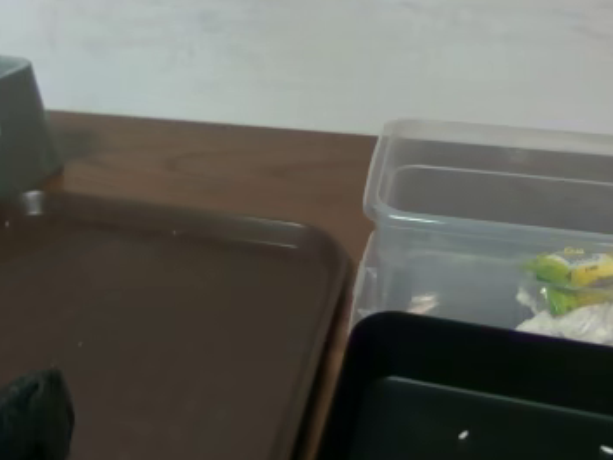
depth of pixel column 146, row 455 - 283 mm
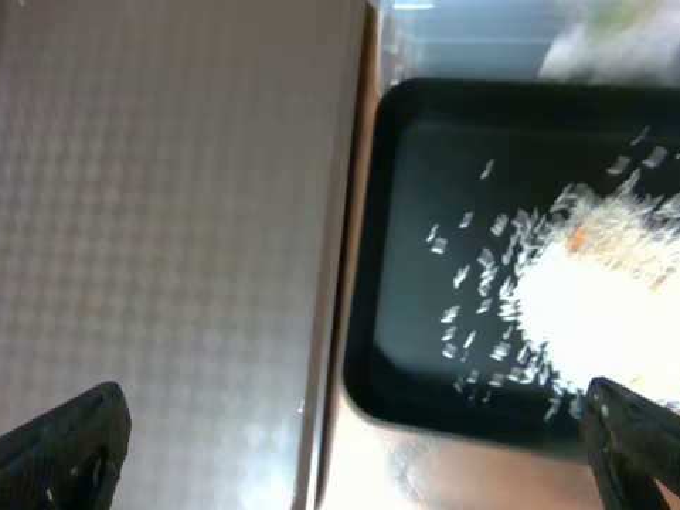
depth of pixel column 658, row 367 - 244 mm
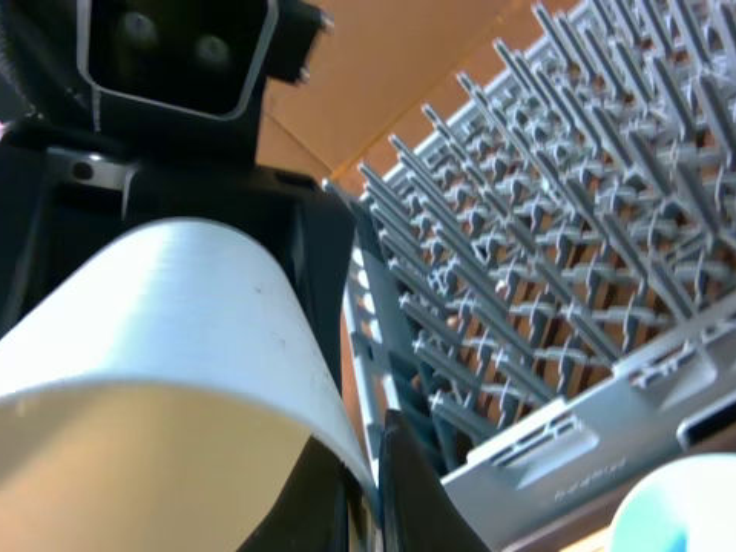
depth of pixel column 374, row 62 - 773 mm
